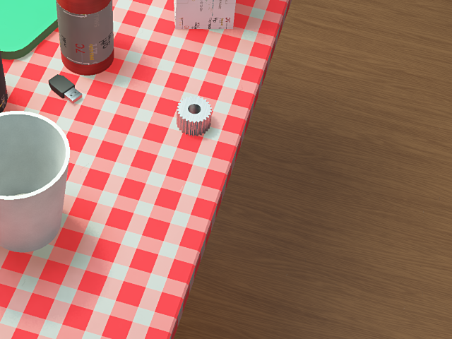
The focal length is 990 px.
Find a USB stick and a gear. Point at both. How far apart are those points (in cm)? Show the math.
USB stick: pixel (64, 88), depth ~ 91.2 cm
Gear: pixel (193, 116), depth ~ 88.8 cm
Difference in the image plane ~ 12.3 cm
Depth difference = 91.2 - 88.8 = 2.4 cm
Total distance = sqrt(difference in the image plane**2 + depth difference**2) = sqrt(12.3**2 + 2.4**2) = 12.5 cm
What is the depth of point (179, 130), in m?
0.902
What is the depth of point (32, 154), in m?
0.810
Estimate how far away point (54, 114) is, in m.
0.904
